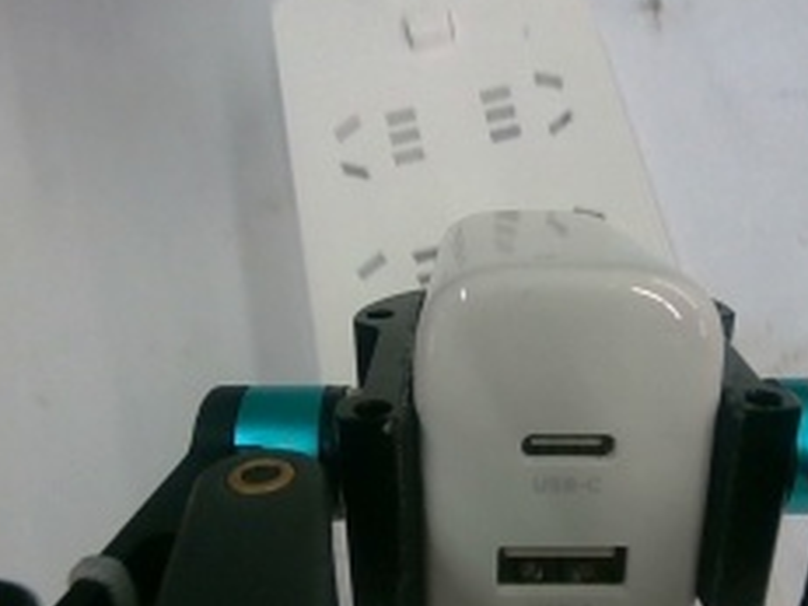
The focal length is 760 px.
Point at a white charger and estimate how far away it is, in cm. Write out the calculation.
Location: (571, 334)
Edges: (424, 462), (708, 462)
Apparent size = 708 − 424 = 284 px
Real size ≈ 3.1 cm
Distance = focal length × real size / apparent size = 760 × 3.1 / 284 = 8.3 cm
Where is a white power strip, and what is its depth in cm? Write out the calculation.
Location: (456, 120)
Edges: (299, 193), (614, 88)
Apparent size = √((614 − 299)² + (193 − 88)²) = 332 px
Real size ≈ 8.5 cm
Distance = focal length × real size / apparent size = 760 × 8.5 / 332 = 19.5 cm
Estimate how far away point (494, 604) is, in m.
0.087
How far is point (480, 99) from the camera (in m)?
0.197
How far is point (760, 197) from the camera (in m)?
0.213
